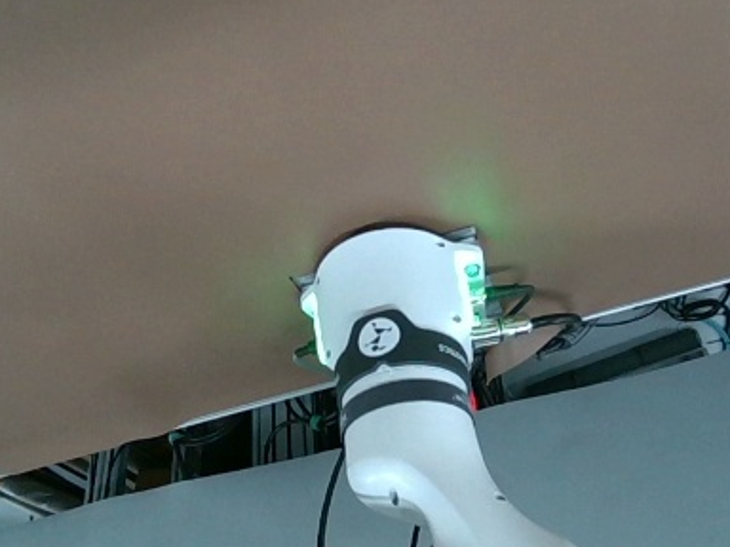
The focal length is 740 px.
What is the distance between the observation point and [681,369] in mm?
876

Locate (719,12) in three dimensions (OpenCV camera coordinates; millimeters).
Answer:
(254, -187, 525)

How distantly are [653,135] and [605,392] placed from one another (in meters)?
0.399

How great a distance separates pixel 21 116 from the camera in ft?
1.852

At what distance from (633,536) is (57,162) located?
0.692 m

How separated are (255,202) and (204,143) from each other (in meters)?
0.073

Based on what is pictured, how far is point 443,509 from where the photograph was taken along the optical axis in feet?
1.709

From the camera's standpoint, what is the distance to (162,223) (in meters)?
0.655

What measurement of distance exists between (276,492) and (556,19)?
0.730 meters

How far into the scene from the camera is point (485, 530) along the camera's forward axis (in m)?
0.502

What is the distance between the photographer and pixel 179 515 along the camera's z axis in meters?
1.055

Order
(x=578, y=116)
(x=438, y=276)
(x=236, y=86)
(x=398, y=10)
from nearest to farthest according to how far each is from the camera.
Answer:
(x=398, y=10) < (x=236, y=86) < (x=578, y=116) < (x=438, y=276)

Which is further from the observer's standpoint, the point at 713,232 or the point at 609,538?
the point at 609,538

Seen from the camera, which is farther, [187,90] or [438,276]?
[438,276]

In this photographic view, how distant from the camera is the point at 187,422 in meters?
0.924

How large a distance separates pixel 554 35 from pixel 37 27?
0.353 meters

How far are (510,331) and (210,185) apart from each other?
32.1cm

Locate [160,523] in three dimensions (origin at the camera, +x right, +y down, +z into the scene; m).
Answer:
(-0.297, 0.364, 1.062)

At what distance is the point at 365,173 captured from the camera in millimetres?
624

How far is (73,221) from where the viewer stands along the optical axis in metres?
0.647

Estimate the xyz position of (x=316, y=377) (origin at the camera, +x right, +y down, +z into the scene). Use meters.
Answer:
(-0.056, 0.123, 0.865)

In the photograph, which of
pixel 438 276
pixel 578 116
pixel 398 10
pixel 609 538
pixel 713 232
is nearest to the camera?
pixel 398 10

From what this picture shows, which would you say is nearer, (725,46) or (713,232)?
(725,46)
